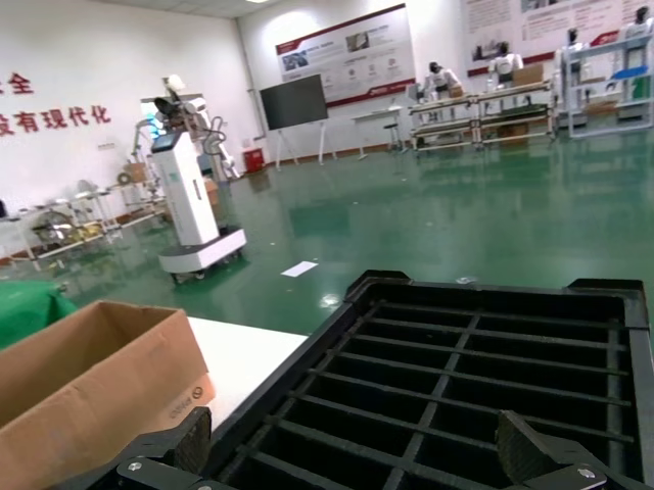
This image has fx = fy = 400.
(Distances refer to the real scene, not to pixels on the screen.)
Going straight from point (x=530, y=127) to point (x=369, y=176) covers two hundred forty-eight centimetres.
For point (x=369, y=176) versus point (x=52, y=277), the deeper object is point (x=369, y=176).
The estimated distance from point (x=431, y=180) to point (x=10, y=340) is four hundred forty-two centimetres.
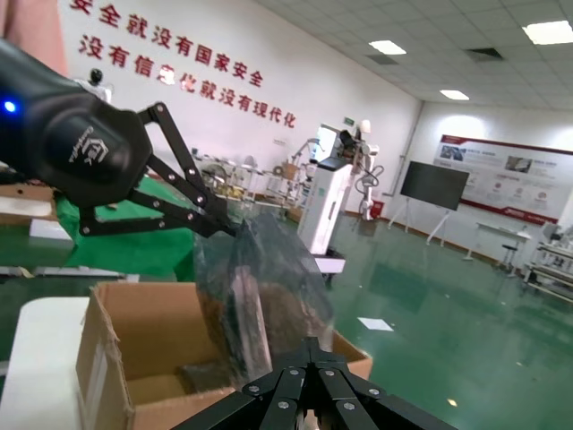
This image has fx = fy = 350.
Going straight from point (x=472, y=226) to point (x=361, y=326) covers five hundred three centimetres.
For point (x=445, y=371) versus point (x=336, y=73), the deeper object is point (x=336, y=73).
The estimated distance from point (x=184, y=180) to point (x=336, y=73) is seven hundred twenty-seven centimetres.
